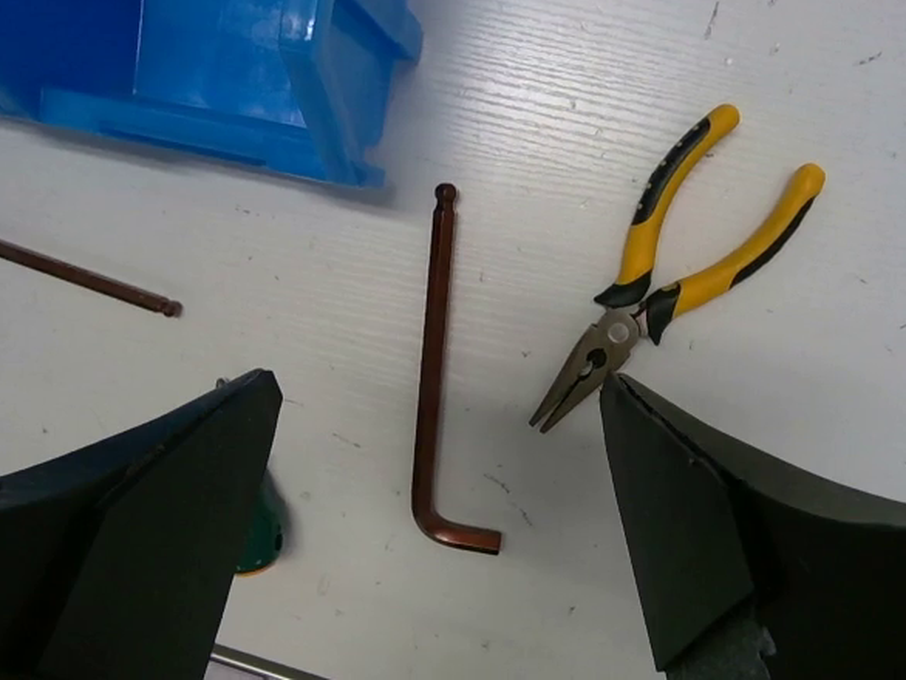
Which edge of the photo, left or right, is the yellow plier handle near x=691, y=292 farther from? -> Left.
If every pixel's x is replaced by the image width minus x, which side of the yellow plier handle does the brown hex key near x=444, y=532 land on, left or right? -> Right.
